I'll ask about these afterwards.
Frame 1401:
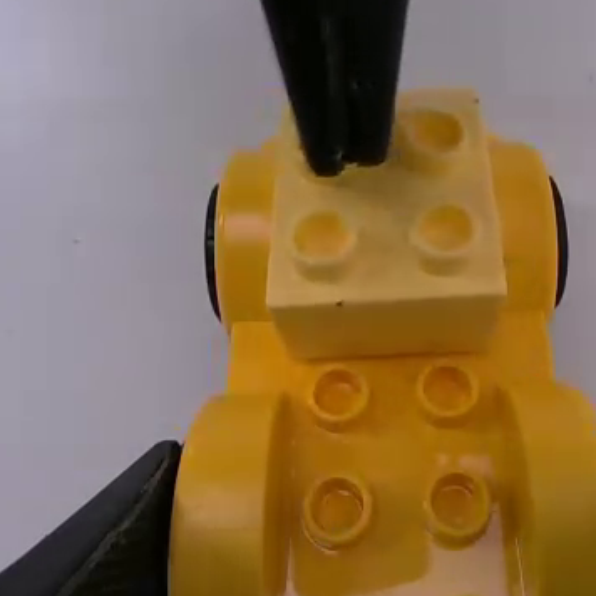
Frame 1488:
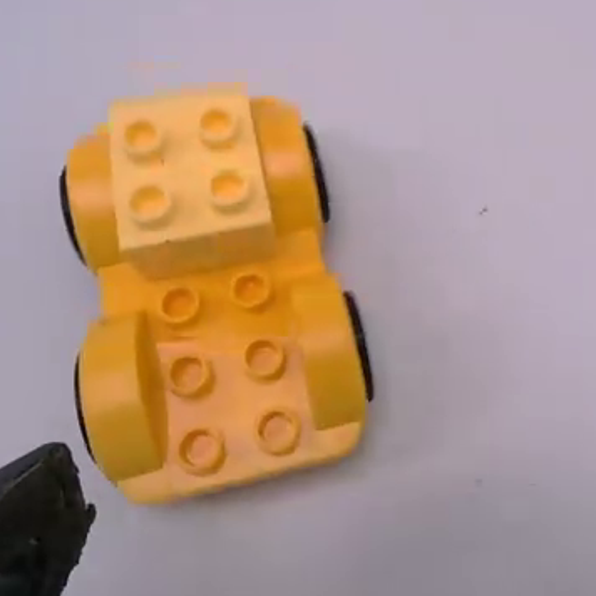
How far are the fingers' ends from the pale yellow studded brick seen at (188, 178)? It's 8.1 cm.
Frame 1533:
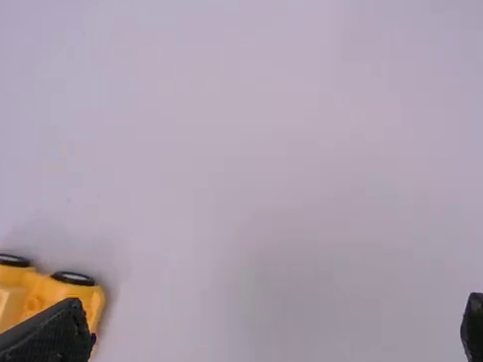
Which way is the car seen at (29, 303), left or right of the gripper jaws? Left!
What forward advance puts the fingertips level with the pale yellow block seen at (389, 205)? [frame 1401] The pale yellow block seen at (389, 205) is 1.2 cm ahead.
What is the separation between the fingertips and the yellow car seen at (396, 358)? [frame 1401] The gap is 1.7 cm.
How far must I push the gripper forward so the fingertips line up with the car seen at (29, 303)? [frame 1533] Approximately 11.2 cm.
